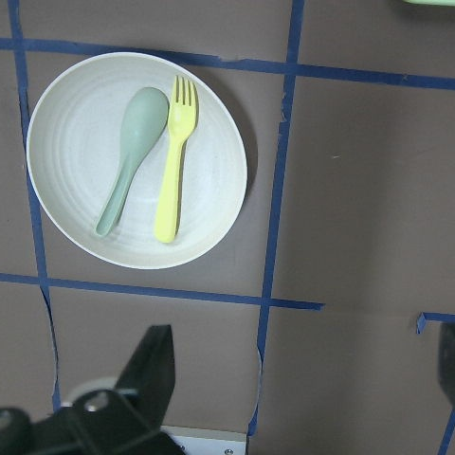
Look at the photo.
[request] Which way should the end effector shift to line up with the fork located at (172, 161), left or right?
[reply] left
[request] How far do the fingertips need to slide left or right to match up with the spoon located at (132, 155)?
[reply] left 14.7 cm
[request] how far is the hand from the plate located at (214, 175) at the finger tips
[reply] approx. 28.6 cm
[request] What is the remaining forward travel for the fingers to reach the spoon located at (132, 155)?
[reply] approx. 26.1 cm
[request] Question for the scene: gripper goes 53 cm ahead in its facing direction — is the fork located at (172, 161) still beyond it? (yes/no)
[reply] no
